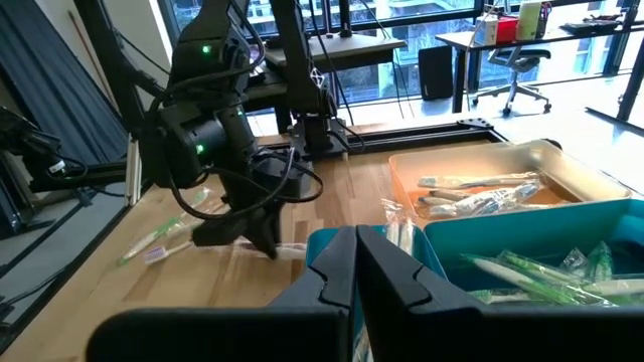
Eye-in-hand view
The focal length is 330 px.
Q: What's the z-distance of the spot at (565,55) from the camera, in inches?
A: 135 in
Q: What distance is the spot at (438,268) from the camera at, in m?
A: 0.30 m
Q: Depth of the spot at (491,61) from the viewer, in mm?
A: 3199 mm
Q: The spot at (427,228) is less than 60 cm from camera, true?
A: yes
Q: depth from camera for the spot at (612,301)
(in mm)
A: 298 mm
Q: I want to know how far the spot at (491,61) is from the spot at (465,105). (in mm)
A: 493 mm
